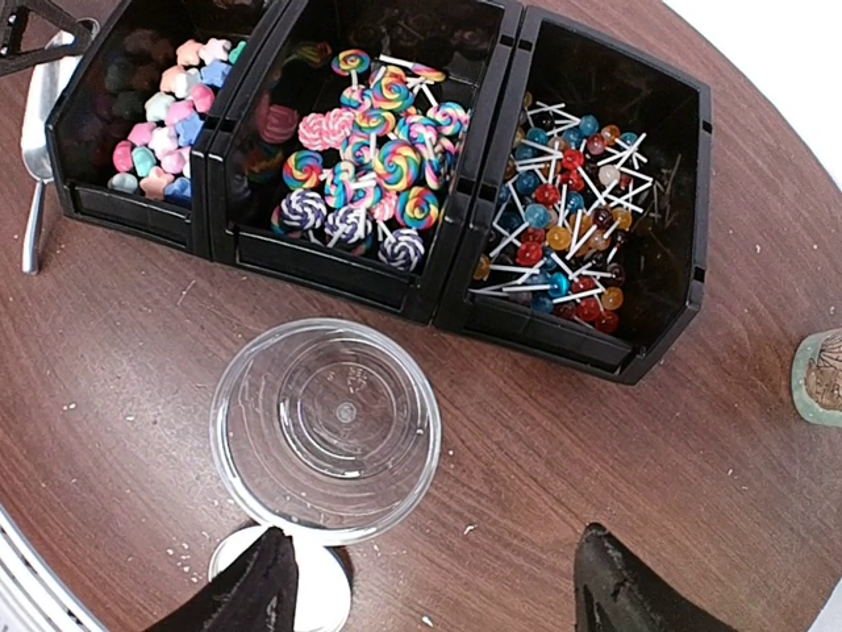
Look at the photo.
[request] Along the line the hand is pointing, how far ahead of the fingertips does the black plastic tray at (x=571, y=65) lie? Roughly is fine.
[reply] approx. 8 inches
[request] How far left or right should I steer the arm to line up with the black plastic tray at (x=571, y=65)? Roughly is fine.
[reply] right: 3 inches
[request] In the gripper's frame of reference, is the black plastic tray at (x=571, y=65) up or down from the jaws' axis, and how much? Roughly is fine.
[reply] up: 5 inches
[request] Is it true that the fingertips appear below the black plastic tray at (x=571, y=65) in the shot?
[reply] yes
